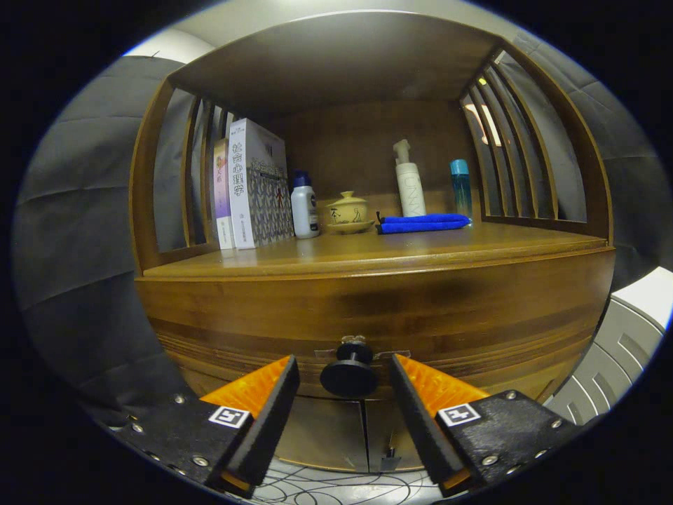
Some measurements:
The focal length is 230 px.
the tall white pump bottle at x=409, y=182 vs the countertop at x=449, y=250 depth delta	23 centimetres.
d(the folded blue cloth at x=423, y=224, the wooden back panel at x=364, y=140)	29 centimetres.
nearest pick (the blue cap at x=302, y=178, the round black drawer knob at x=349, y=374)	The round black drawer knob.
